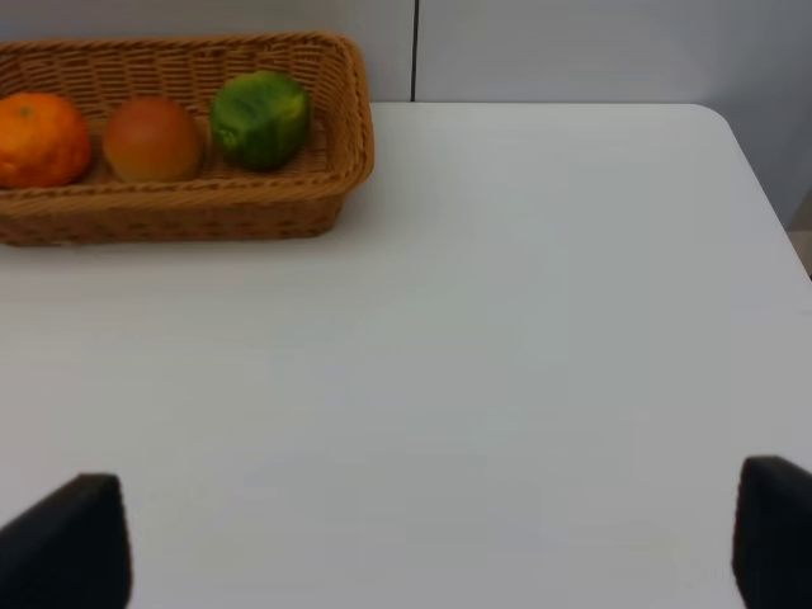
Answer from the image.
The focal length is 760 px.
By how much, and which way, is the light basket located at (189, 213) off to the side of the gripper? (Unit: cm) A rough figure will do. 14 cm left.
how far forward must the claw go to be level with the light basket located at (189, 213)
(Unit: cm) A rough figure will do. 38 cm.
